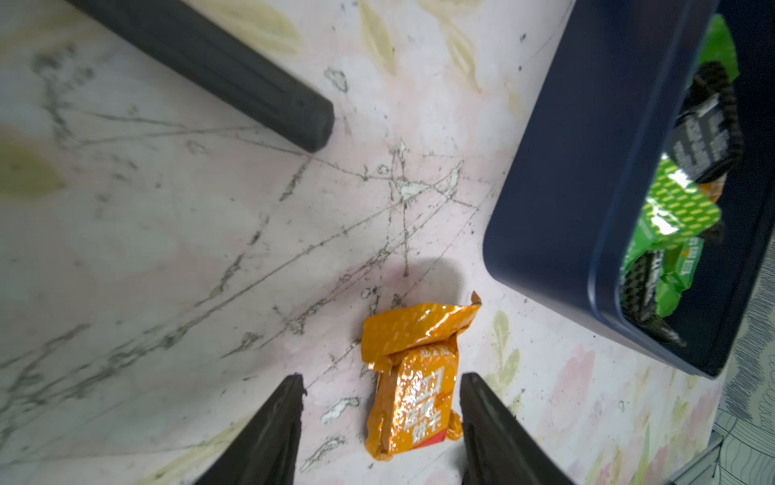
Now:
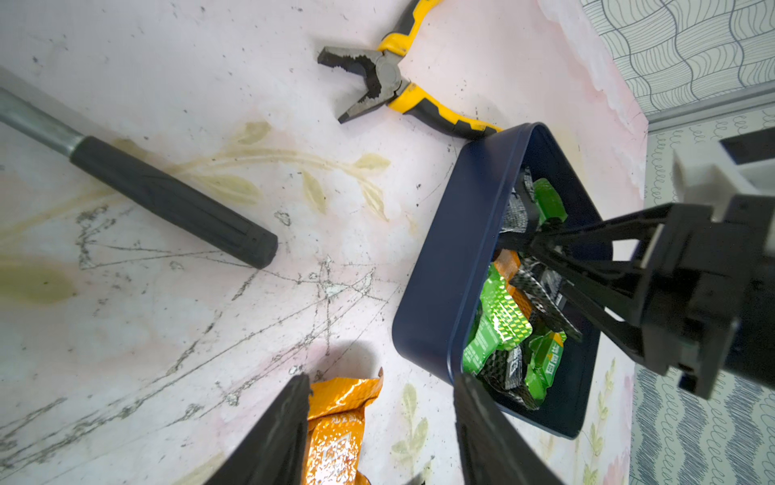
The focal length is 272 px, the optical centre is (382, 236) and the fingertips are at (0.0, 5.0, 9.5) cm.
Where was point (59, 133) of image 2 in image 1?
out of view
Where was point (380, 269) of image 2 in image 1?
[469, 163]
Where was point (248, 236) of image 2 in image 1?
[291, 97]
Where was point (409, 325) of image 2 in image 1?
[509, 239]
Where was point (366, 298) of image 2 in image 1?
[451, 204]
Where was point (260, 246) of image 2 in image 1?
[309, 114]
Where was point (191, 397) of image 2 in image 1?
[245, 325]
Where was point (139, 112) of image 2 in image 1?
out of view
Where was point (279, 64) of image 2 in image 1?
out of view
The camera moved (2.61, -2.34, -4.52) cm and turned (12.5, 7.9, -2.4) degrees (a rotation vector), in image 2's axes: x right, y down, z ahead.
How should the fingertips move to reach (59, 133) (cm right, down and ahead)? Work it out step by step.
Same point in image 1: out of view, so can't triangulate
Depth by eye ≈ 9.8 cm
Right of the camera ≈ -11.6 cm
Down from the camera ≈ -3.5 cm
Offset = (right, down, depth) - fingertips = (-11.6, -3.5, 9.8) - (0.0, 5.0, 9.5) = (-11.6, -8.5, 0.3) cm
Between the fingers? no
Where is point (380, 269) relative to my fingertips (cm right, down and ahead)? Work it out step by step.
Same point in image 1: (469, 163)
Lens distortion: small
With the camera's turn undone = (469, 163) rotated by (-12.5, -7.9, 2.4) degrees = (429, 228)
Shift in x = 429 - 380 = 49 px
Pixels from centre = 429 - 382 = 47 px
Depth = (focal length × move right - pixels from centre × move ahead) / shift = (272 × 2.61 - 47 × (-4.52)) / 49 = (709.92 - (-212.44)) / 49 = 922.36 / 49 = 18.8 cm
Right of the camera = (x - centre x) × depth / focal length = (380 - 382) × 18.8 / 272 = -0.1 cm
Down from the camera = (y - centre y) × depth / focal length = (269 - 236) × 18.8 / 272 = 2.3 cm
Offset = (right, down, depth) - fingertips = (-0.1, 2.3, 18.8) - (0.0, 5.0, 9.5) = (-0.1, -2.7, 9.3) cm
Between the fingers? no
